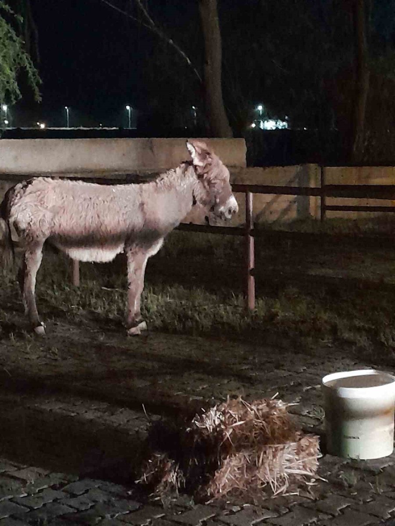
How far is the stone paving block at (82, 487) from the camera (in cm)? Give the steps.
Edge pixels: (64, 491), (98, 481)
True size ~ 18.3 cm
Apparent size = sqrt((98 - 64)**2 + (491 - 481)**2) = 35 px
Focal length ~ 850 px
Distance = focal length * true size / apparent size = 850 * 18.3 / 35 = 444.4 cm
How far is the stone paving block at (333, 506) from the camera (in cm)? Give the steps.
Edge pixels: (309, 506), (353, 500)
True size ~ 21.5 cm
Apparent size = sqrt((353 - 309)**2 + (506 - 500)**2) = 44 px
Distance = focal length * true size / apparent size = 850 * 21.5 / 44 = 415.3 cm
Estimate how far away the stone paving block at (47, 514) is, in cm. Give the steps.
Edge pixels: (23, 516), (78, 525)
True size ~ 26.2 cm
Apparent size = sqrt((78 - 23)**2 + (525 - 516)**2) = 56 px
Distance = focal length * true size / apparent size = 850 * 26.2 / 56 = 397.7 cm
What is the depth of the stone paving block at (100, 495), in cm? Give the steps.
Edge pixels: (90, 489), (113, 497)
True size ~ 12.3 cm
Apparent size = sqrt((113 - 90)**2 + (497 - 489)**2) = 24 px
Distance = focal length * true size / apparent size = 850 * 12.3 / 24 = 435.6 cm
